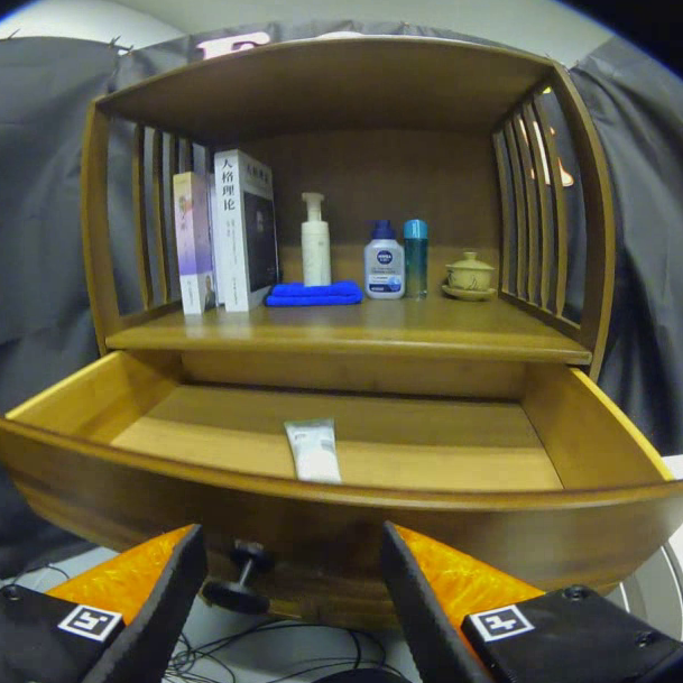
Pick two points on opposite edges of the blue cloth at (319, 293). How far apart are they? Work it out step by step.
Actual size ≈ 13.1 cm
Edge pixels: (268, 295), (361, 292)
Apparent size = √((361 − 268)² + (295 − 292)²) = 93 px
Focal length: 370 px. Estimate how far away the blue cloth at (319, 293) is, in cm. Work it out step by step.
Depth = focal length × actual size / apparent size = 370 × 13.1 / 93 = 52.1 cm
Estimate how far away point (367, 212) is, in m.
0.567
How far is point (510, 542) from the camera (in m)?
0.123
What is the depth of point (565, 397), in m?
0.281
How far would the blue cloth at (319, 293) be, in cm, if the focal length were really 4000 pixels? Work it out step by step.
Depth = focal length × actual size / apparent size = 4000 × 13.1 / 93 = 563.4 cm
